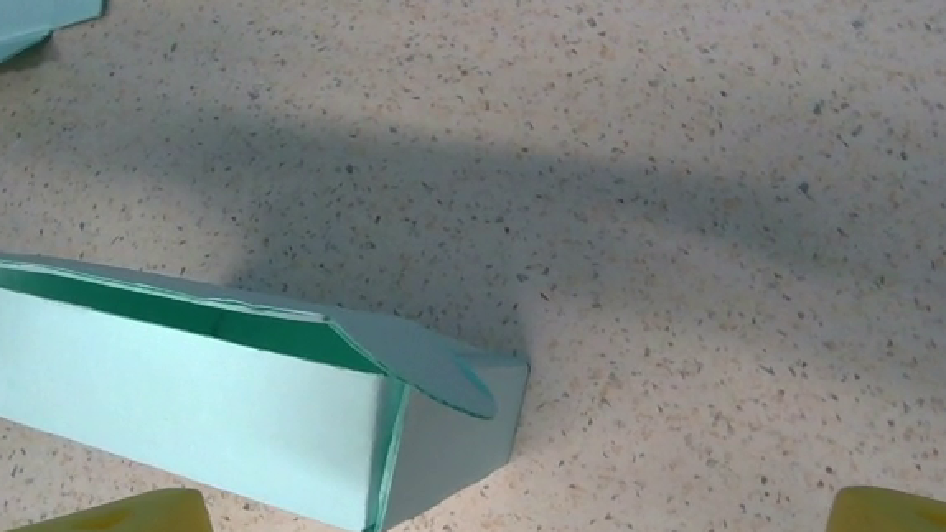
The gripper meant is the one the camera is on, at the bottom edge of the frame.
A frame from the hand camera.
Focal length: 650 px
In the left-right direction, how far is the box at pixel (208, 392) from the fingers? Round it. 0.08 m left
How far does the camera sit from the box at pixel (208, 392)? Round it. About 0.16 m
